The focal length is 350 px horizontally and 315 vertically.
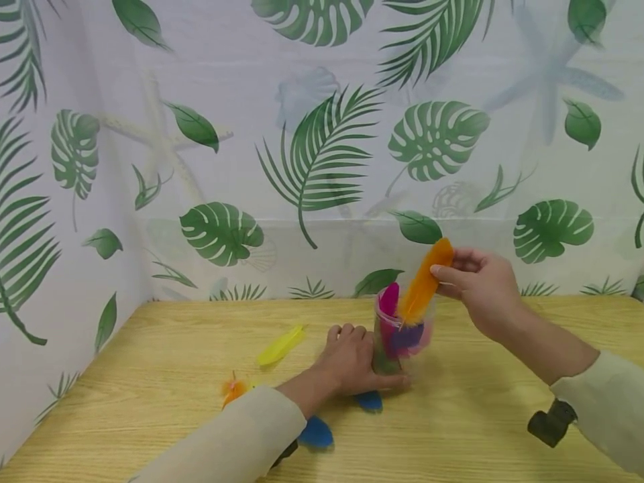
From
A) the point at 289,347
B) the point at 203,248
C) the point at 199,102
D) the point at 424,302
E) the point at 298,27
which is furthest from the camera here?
the point at 203,248

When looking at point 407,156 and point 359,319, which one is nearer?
point 407,156

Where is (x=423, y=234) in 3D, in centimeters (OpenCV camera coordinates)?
(18.1, -1.4, 59.9)

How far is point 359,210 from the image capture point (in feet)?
1.932

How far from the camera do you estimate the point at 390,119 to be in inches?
19.76

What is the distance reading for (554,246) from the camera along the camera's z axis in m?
0.603

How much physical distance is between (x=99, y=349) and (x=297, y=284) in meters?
0.350

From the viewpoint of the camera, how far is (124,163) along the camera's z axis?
59.3 cm

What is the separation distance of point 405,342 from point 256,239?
0.329 m

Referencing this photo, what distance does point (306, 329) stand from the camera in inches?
24.74

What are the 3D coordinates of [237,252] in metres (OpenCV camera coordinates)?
(-0.157, 0.023, 0.668)

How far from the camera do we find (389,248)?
0.624 m

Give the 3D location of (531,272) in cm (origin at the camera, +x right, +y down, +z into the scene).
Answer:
(40.8, 6.8, 64.2)

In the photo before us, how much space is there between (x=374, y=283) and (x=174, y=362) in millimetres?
376

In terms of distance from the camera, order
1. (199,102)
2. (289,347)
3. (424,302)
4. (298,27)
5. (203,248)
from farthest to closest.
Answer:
1. (203,248)
2. (289,347)
3. (199,102)
4. (298,27)
5. (424,302)

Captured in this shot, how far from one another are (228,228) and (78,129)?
262 mm

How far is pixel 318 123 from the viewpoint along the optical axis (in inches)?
20.43

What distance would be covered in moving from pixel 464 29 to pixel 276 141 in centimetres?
30.5

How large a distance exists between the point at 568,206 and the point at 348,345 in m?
0.455

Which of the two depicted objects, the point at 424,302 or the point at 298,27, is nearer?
the point at 424,302

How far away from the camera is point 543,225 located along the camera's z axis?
1.921 ft

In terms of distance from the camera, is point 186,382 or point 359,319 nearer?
point 186,382

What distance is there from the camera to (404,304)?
41.2 centimetres
